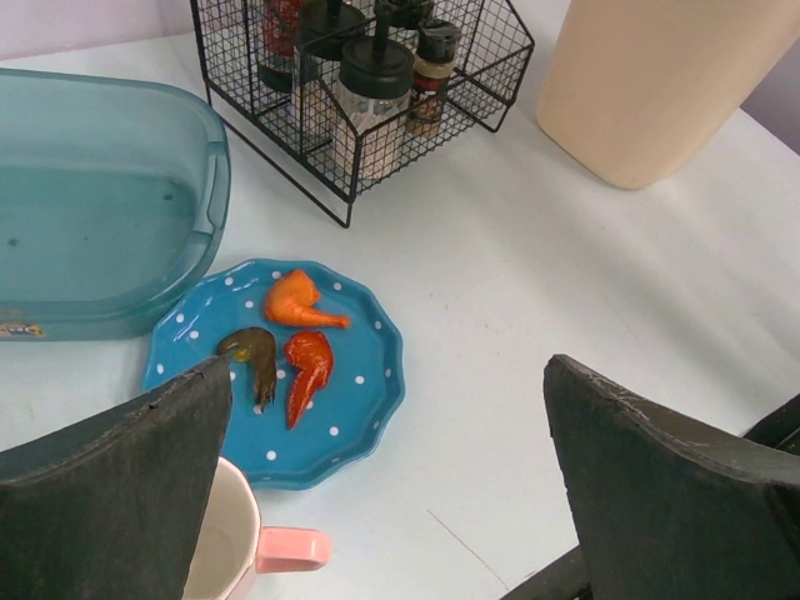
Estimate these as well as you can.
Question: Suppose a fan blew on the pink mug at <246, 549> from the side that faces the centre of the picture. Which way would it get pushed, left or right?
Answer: Left.

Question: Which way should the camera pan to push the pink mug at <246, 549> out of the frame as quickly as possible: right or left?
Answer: Right.

